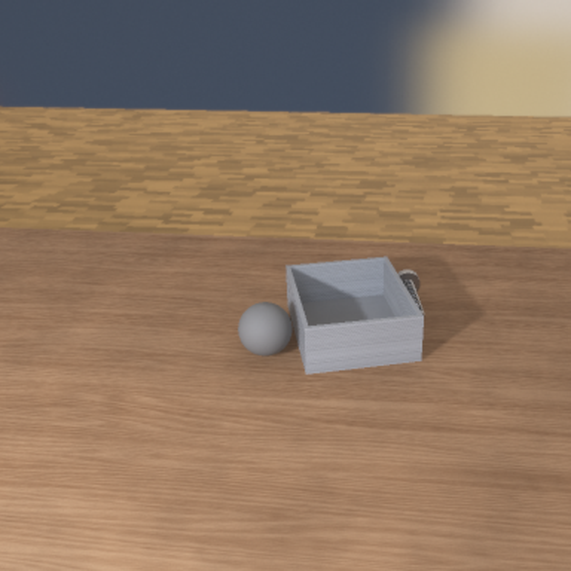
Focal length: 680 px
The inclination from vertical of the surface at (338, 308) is 90°.
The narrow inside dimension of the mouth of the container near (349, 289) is 79 millimetres.
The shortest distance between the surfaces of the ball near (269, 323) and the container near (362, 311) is 5 millimetres.
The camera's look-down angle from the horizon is 27°.
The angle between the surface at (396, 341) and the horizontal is 90°.
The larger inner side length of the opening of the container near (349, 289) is 97 millimetres.
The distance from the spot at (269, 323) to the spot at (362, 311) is 101 millimetres.
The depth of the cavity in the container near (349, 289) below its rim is 34 millimetres.
